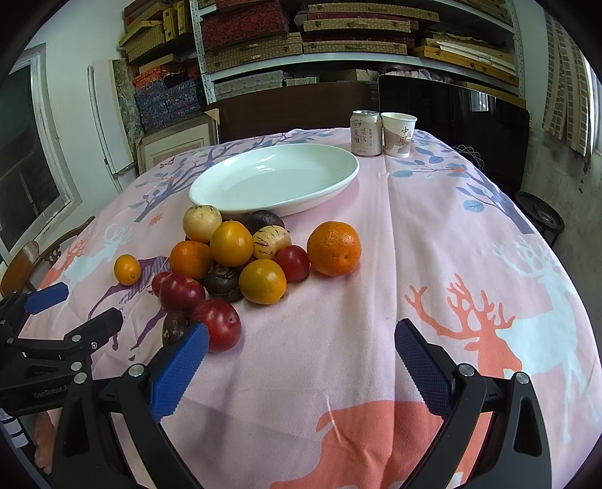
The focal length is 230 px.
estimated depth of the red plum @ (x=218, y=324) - 14 centimeters.
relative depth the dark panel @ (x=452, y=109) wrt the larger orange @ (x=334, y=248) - 61 centimeters.
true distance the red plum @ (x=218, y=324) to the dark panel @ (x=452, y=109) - 129 centimeters.
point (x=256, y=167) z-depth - 40 centimeters.
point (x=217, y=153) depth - 55 centimeters.
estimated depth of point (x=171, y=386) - 7 centimeters.
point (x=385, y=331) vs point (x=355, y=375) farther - Point (x=385, y=331).
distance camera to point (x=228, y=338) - 15 centimeters.
